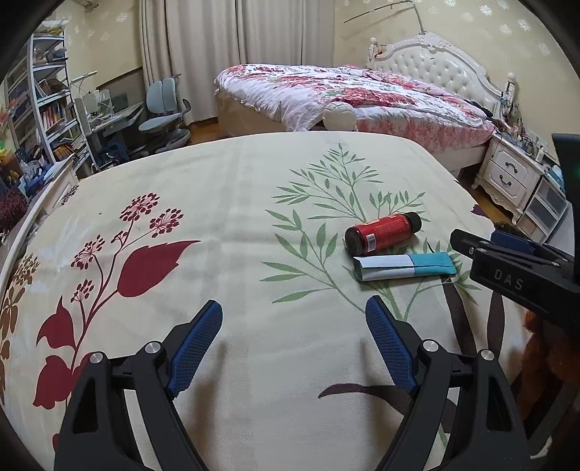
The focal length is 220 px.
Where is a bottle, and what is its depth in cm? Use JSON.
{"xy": [379, 234], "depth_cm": 15.3}
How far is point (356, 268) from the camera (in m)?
0.15
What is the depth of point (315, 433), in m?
0.09
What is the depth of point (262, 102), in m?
0.75
